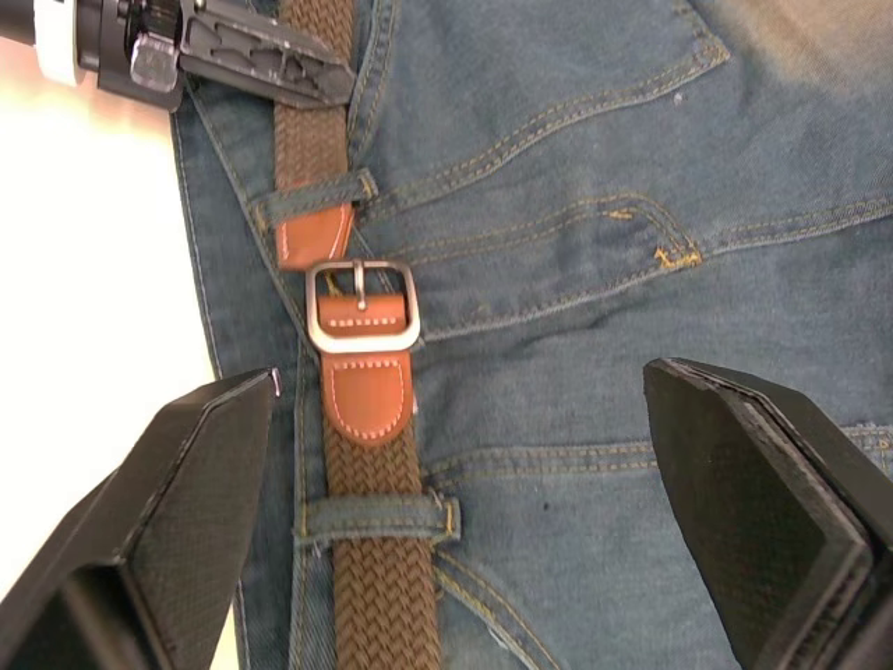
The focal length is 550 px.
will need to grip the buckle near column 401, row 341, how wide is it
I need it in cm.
approximately 3.9 centimeters
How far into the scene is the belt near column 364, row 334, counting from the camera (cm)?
approximately 19.3 centimeters
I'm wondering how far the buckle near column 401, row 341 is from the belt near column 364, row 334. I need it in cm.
approximately 1.3 centimeters
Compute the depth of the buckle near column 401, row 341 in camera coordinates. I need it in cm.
approximately 19.3 centimeters
